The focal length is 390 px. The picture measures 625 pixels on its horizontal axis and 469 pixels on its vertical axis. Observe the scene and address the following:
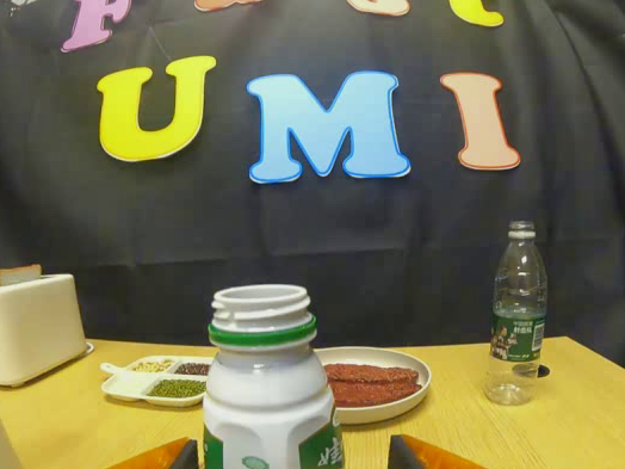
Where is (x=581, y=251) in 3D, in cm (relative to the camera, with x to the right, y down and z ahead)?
(61.4, 1.7, 74.3)

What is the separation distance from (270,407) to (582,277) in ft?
2.904

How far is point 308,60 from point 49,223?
2.753 ft

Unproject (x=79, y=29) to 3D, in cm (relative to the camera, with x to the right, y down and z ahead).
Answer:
(-77.7, -86.6, 99.5)

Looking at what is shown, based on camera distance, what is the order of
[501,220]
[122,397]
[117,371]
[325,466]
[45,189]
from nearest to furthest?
[325,466] → [122,397] → [117,371] → [501,220] → [45,189]

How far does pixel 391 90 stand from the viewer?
0.834m

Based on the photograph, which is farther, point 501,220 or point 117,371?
point 501,220

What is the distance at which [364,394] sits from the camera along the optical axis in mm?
396

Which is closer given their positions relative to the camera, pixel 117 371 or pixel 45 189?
pixel 117 371

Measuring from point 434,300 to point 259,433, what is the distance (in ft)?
2.444

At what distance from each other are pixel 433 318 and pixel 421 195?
0.303 meters

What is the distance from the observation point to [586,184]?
2.461 ft

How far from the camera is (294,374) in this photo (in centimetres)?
12.2

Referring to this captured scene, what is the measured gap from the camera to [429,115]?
0.827 meters

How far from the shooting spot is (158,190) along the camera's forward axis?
34.61 inches

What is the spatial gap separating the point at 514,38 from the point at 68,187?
128.6 cm

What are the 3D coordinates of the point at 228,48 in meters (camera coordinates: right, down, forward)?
(-0.205, -0.558, 0.886)

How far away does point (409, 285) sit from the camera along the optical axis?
804 millimetres

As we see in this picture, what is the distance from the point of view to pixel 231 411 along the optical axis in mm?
117

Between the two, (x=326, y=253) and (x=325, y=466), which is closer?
(x=325, y=466)

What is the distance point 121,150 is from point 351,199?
0.600m

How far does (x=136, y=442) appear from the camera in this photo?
0.298 m

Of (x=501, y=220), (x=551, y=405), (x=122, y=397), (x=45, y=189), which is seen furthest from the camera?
(x=45, y=189)
